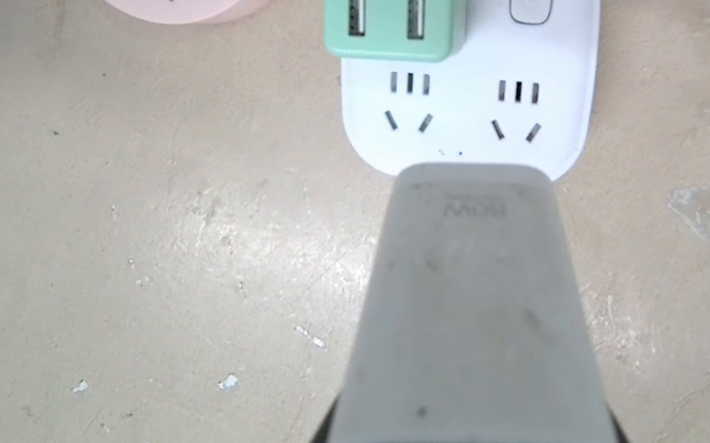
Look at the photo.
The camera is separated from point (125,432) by thirty-five centimetres.
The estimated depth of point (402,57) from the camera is seventeen centimetres.
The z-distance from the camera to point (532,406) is six centimetres.
